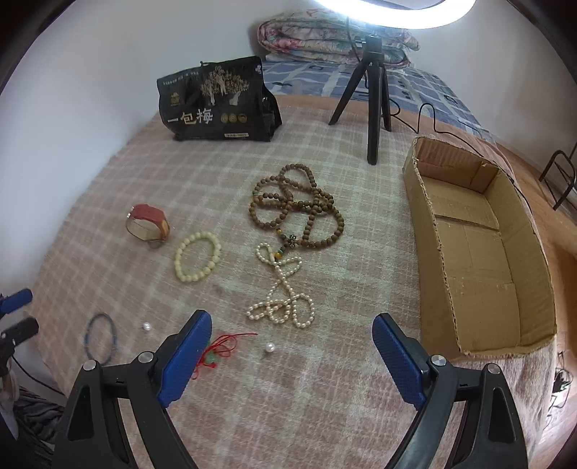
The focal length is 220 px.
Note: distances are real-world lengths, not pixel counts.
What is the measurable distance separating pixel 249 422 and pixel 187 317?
4.54 inches

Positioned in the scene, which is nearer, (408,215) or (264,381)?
(264,381)

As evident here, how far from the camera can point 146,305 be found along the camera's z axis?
204 mm

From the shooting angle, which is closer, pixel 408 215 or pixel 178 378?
pixel 178 378

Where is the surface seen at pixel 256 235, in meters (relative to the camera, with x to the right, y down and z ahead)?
(-0.037, -0.017, 0.238)

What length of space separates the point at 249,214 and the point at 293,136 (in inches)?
7.09

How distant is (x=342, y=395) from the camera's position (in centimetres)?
15.1

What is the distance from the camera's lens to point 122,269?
0.752ft

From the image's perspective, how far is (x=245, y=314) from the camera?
194mm

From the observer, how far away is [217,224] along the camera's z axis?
0.251 meters

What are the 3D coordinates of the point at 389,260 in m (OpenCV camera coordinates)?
(0.100, 0.010, 0.210)

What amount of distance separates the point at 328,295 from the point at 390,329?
0.109 m

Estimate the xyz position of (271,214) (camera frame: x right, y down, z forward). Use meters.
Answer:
(-0.022, -0.042, 0.253)

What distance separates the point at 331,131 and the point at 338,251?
246mm

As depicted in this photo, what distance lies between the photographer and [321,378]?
0.528ft

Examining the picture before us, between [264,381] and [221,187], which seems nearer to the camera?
[264,381]

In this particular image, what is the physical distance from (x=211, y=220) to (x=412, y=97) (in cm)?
71.4

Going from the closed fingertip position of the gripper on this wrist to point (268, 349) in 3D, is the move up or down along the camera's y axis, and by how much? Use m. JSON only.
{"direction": "down", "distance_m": 0.046}

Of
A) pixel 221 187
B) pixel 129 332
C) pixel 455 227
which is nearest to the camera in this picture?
pixel 129 332

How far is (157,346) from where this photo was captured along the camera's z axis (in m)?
0.180

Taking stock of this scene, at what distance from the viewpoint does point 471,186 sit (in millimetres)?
248

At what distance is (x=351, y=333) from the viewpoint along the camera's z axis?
0.582 ft

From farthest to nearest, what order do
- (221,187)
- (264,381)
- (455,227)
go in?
(221,187) → (455,227) → (264,381)

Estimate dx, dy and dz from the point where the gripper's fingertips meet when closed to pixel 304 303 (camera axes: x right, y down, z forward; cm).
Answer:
(1.2, 1.1, 6.7)

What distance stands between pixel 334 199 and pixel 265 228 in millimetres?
89

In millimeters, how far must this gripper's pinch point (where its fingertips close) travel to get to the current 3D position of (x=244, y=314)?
81

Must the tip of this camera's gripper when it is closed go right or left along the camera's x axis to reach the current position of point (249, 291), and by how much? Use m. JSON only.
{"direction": "left", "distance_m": 0.040}
